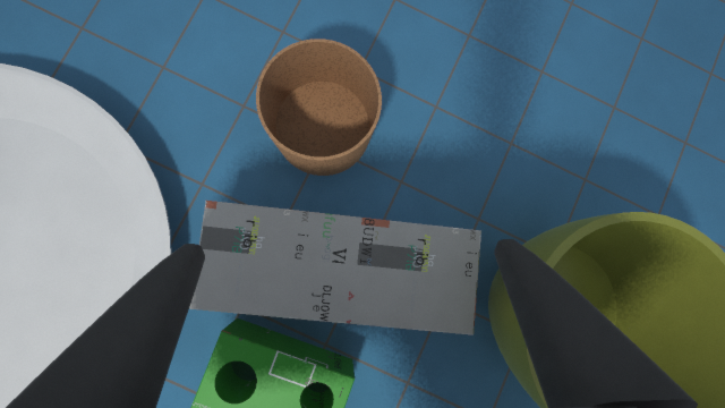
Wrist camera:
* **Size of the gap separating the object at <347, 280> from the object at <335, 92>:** 2.3 centimeters
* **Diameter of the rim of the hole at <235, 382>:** 2.0 centimeters
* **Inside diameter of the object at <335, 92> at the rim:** 5.5 centimeters
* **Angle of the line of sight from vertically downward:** 7 degrees
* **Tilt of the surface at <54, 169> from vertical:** 90 degrees
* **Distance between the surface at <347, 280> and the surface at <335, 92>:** 10.9 centimeters
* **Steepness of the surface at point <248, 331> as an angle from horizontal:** 90 degrees
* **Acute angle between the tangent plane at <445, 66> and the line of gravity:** 90 degrees
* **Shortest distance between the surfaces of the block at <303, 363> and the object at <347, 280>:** 1.1 centimeters
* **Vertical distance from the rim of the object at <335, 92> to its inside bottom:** 4.2 centimeters
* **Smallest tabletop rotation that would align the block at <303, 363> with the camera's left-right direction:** 20 degrees
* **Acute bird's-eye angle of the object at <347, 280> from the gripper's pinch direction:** 7 degrees
